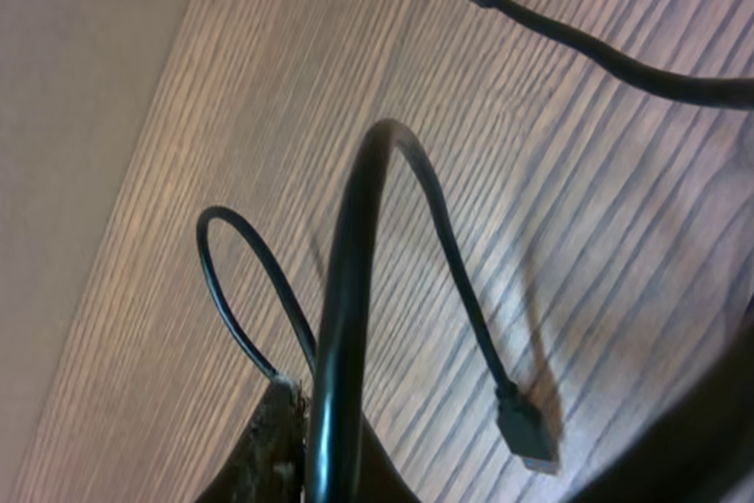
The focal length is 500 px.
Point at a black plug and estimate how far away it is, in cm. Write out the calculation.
Position in the image: (521, 425)
Endpoints: (504, 441), (545, 423)
Apparent size = √((545 − 504)² + (441 − 423)²) = 45 px
True size ≈ 1.8 cm
Distance from the camera = focal length × true size / apparent size = 500 × 1.8 / 45 = 20.0 cm
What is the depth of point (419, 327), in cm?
22.5
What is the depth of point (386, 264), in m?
0.236
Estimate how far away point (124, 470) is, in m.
0.332
